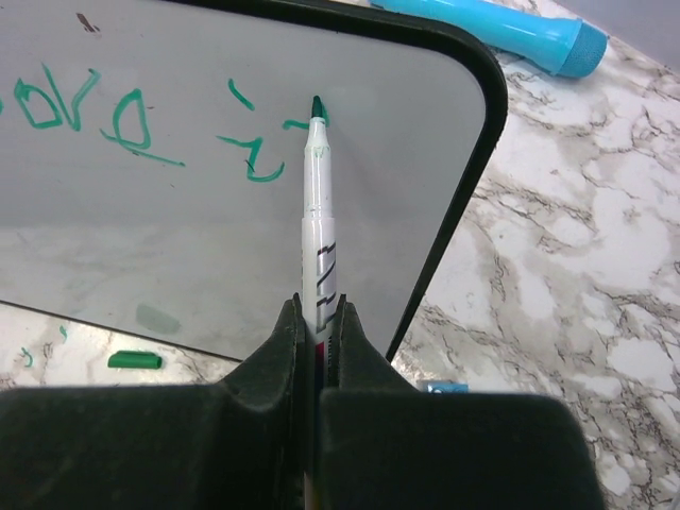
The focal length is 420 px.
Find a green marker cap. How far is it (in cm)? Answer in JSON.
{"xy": [123, 358], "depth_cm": 34.9}
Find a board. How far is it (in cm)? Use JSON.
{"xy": [154, 117], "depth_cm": 14.7}
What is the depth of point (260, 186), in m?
0.165
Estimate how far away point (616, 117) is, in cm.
40.7
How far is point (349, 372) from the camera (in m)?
0.084
